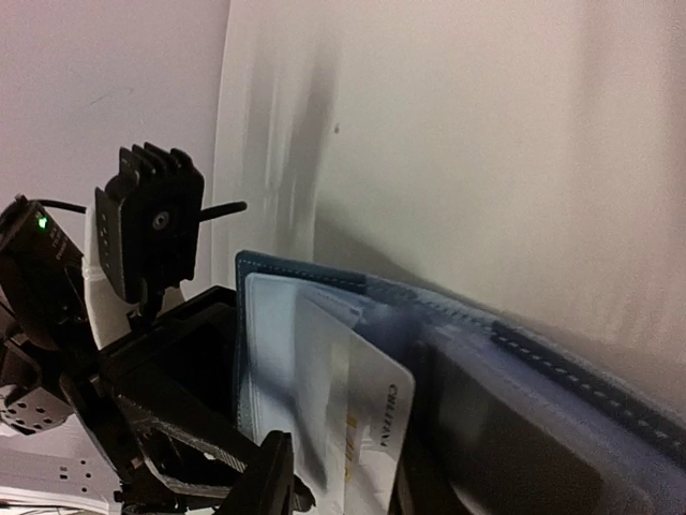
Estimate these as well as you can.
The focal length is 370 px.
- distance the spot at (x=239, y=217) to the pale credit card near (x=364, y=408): 22.9 cm
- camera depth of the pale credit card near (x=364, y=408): 8.4 cm
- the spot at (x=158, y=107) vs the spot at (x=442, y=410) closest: The spot at (x=442, y=410)
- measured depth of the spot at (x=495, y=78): 6.4 cm
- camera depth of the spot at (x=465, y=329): 7.1 cm
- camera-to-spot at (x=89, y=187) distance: 38.0 cm
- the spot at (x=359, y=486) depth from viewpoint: 8.8 cm
